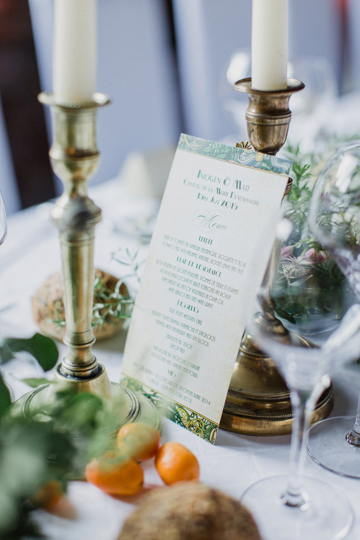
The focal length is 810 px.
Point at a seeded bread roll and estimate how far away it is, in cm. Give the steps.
Pixel: (56, 310)
Edge pixels: (32, 307), (127, 295)
Size in the image = sqrt((127 - 32)**2 + (307 - 295)**2) = 96 px
True size ~ 8.3 cm
Depth = focal length * true size / size in the image = 810 * 8.3 / 96 = 70.0 cm
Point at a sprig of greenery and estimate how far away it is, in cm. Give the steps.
Pixel: (103, 305)
Edge pixels: (52, 319), (131, 298)
Size in the image = sqrt((131 - 52)**2 + (319 - 298)**2) = 82 px
True size ~ 7.0 cm
Depth = focal length * true size / size in the image = 810 * 7.0 / 82 = 69.1 cm
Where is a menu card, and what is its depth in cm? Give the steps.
Pixel: (201, 278)
Edge pixels: (169, 417), (233, 147)
Size in the image = sqrt((233 - 169)**2 + (417 - 147)**2) = 277 px
True size ~ 20.4 cm
Depth = focal length * true size / size in the image = 810 * 20.4 / 277 = 59.7 cm
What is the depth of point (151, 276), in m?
0.623
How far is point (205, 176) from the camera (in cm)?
59.8
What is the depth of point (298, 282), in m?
0.572
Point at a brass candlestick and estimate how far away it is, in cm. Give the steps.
Pixel: (255, 367)
Edge pixels: (263, 434), (268, 91)
Size in the image = sqrt((268 - 263)**2 + (434 - 91)**2) = 343 px
True size ~ 25.1 cm
Depth = focal length * true size / size in the image = 810 * 25.1 / 343 = 59.3 cm
